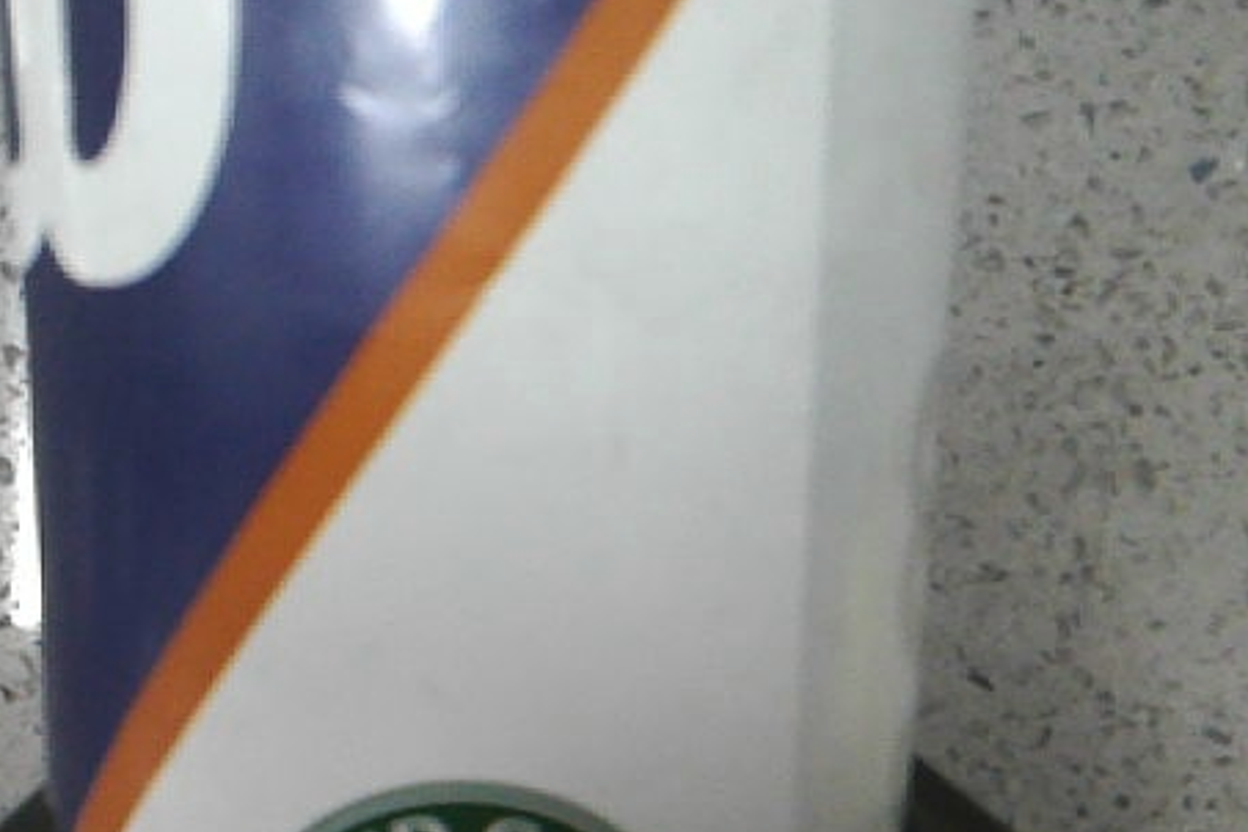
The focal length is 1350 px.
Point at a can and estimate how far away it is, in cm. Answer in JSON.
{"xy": [489, 205], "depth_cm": 6.5}
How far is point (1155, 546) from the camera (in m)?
0.163
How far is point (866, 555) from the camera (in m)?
0.076
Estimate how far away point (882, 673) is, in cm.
8.0
